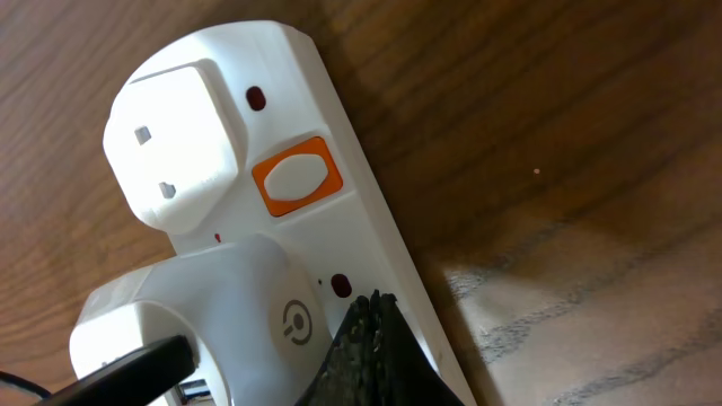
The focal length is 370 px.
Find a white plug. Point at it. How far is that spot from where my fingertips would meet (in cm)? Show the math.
Where the fingertips would meet: at (356, 335), depth ~ 9.5 cm
White plug: at (166, 140), depth ~ 10.7 cm
Forward = object depth - fingertip depth = 10.7 - 9.5 = 1.2 cm
Right of the fingertips ~ -5.6 cm
Down from the fingertips ~ -5.3 cm
Distance = sqrt(forward**2 + right**2 + down**2) = sqrt(1.2**2 + (-5.6)**2 + (-5.3)**2) = 7.8 cm
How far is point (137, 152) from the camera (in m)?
0.112
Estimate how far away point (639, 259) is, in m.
0.096
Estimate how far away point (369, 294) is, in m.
0.099
